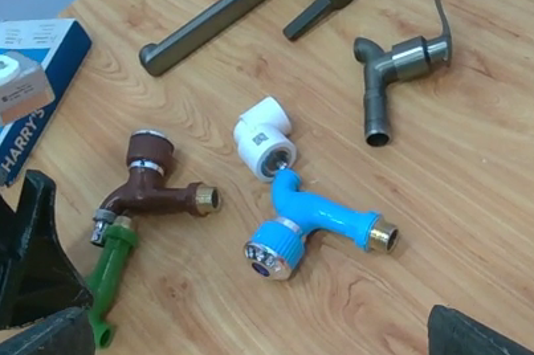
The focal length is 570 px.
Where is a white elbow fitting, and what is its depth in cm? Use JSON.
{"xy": [261, 131], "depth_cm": 43.8}
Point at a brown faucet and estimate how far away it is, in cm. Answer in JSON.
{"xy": [141, 198], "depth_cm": 46.5}
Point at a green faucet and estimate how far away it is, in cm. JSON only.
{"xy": [121, 239], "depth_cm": 45.6}
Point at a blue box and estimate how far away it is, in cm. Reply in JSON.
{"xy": [51, 40], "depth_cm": 58.8}
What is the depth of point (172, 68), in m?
0.560
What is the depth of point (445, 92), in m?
0.446
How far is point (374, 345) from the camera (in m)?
0.372
